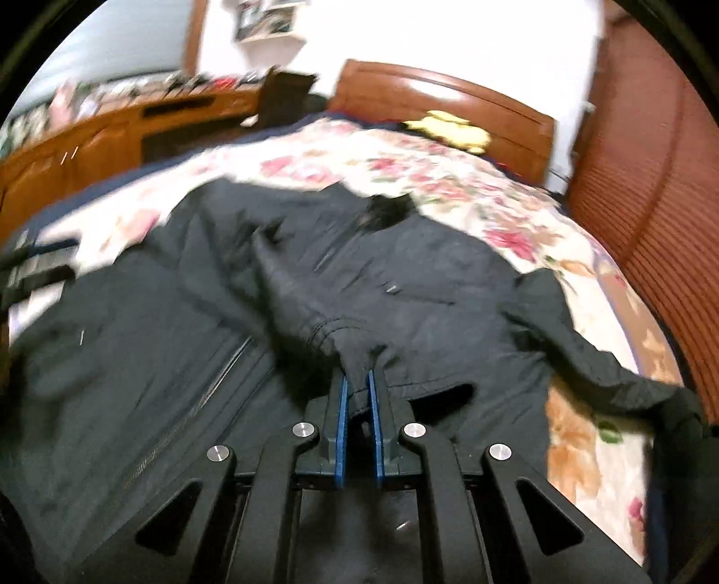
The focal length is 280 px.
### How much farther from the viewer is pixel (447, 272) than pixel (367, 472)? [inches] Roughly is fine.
6 in.

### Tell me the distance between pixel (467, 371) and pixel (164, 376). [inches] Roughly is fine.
9 in.

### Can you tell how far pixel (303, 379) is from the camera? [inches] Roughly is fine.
7 in.

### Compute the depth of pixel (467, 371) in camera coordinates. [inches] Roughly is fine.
8 in.

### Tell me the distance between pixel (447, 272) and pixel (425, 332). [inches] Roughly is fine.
4 in.

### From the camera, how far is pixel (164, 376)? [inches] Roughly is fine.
7 in.

